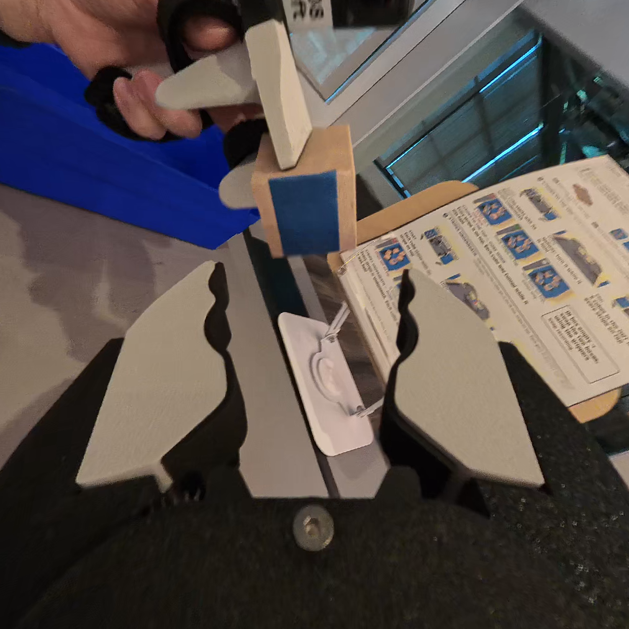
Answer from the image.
Query: closer one? pixel x=164, y=360 / pixel x=548, y=130
Result: pixel x=164, y=360
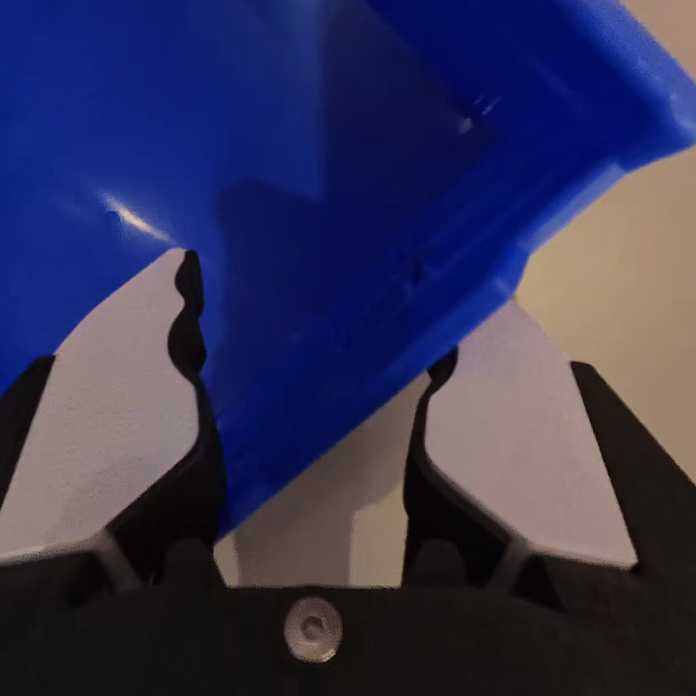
Query: closer one? pixel x=37, y=336 / pixel x=178, y=148
Result: pixel x=178, y=148
